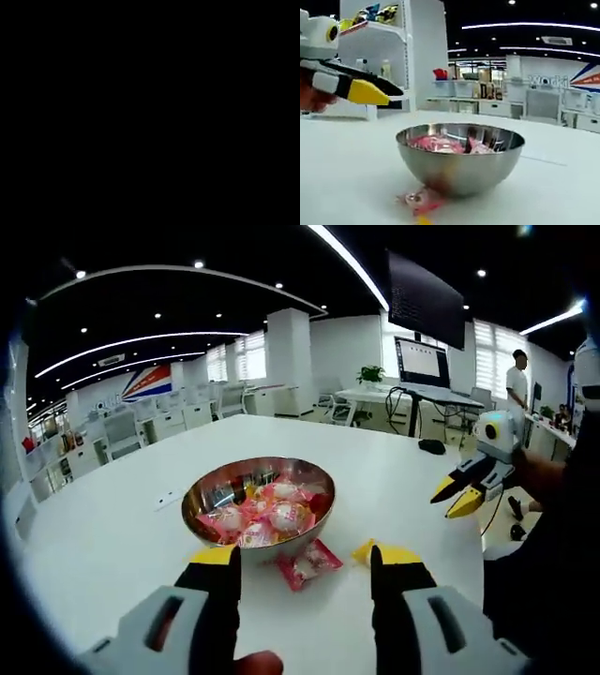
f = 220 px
I'd like the distance from the camera to the bowl near <462, 173>. (Unit: mm)
Around 254 mm

The surface at <424, 18> or the pink marshmallow near <420, 199>: which one is nearer the camera?
The pink marshmallow near <420, 199>

What's the distance between the bowl near <462, 173> and the pink marshmallow near <420, 199> (mm)?
Around 71 mm

